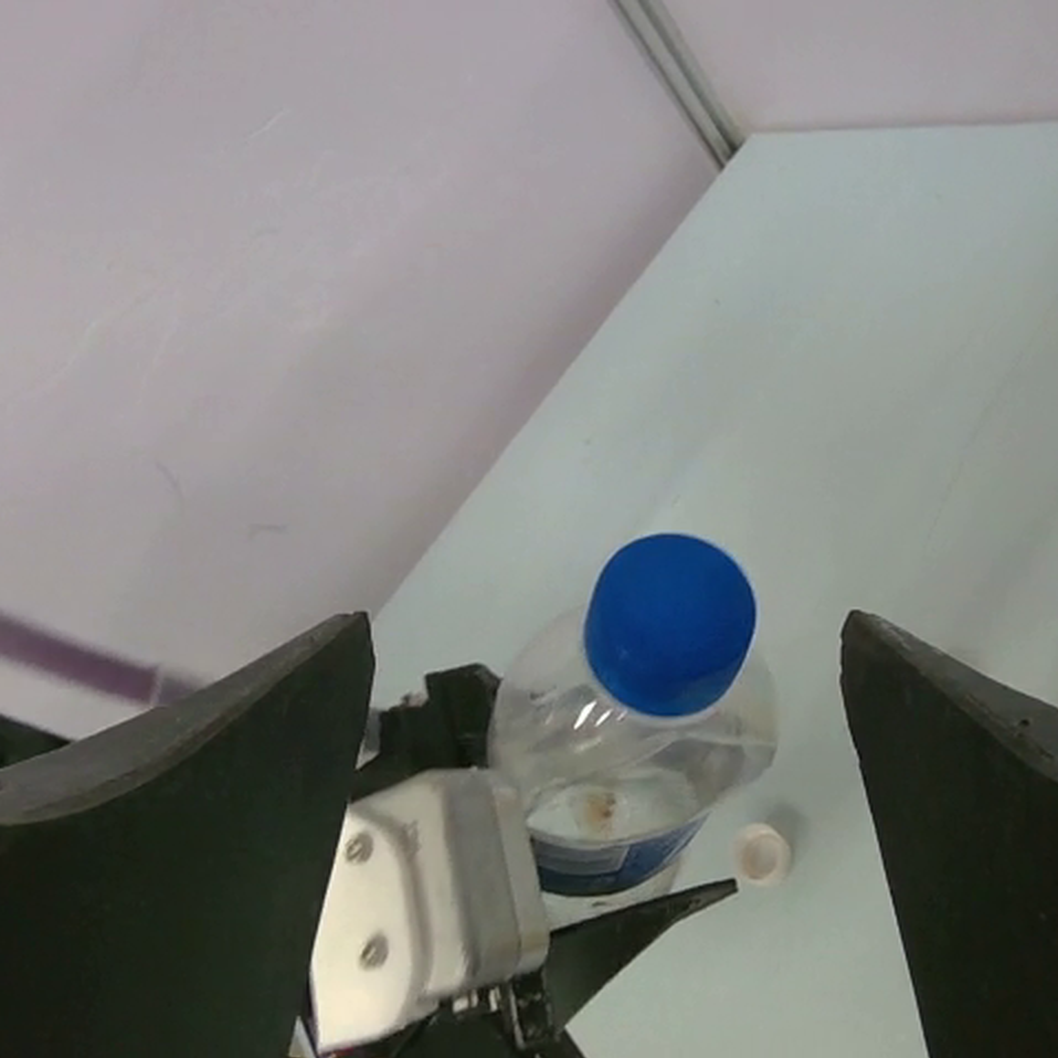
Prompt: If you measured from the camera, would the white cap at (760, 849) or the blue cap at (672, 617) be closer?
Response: the blue cap

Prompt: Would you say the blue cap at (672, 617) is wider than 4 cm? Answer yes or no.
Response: no

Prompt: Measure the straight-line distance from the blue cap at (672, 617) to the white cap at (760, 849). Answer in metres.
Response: approximately 0.368 m

